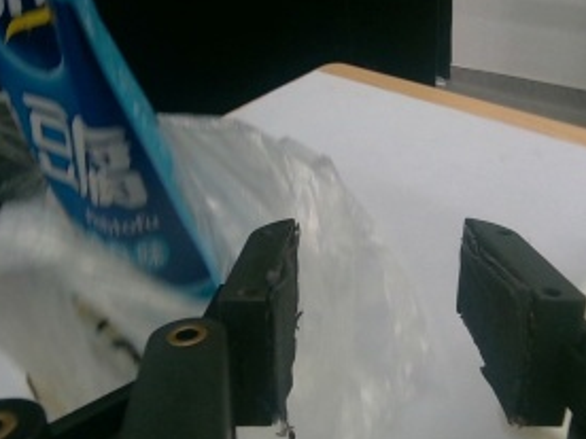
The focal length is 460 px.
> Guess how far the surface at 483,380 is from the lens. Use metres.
0.233 meters.
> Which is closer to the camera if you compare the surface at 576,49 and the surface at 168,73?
The surface at 168,73.
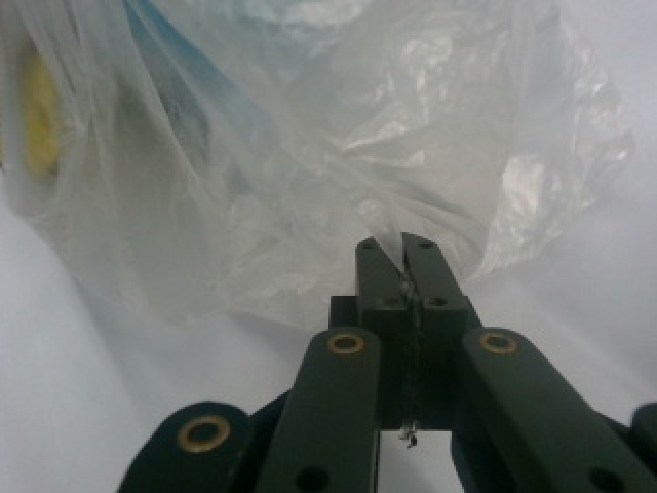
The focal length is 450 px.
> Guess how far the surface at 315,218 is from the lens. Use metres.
0.140 meters.
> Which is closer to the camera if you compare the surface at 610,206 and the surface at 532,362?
The surface at 532,362.
